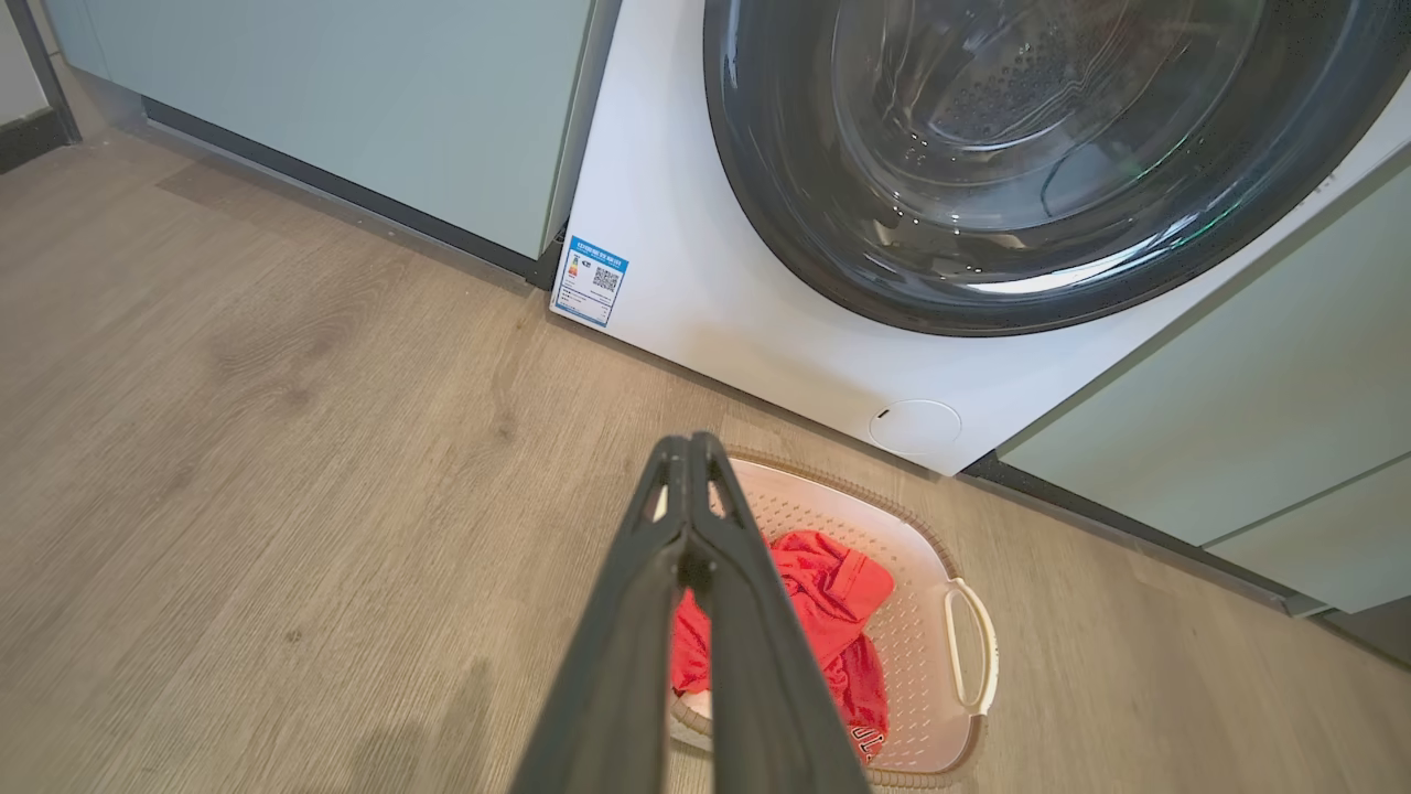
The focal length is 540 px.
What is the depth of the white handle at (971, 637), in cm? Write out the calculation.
Real span ≈ 10.6 cm
Endpoints: (963, 581), (982, 713)
Apparent span = sqrt((982 - 963)^2 + (713 - 581)^2) = 133 px
Depth = focal length * real span / apparent span = 540 * 10.6 / 133 = 43.0 cm
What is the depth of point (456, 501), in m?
0.52
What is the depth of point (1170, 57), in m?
0.38
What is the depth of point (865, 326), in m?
0.60
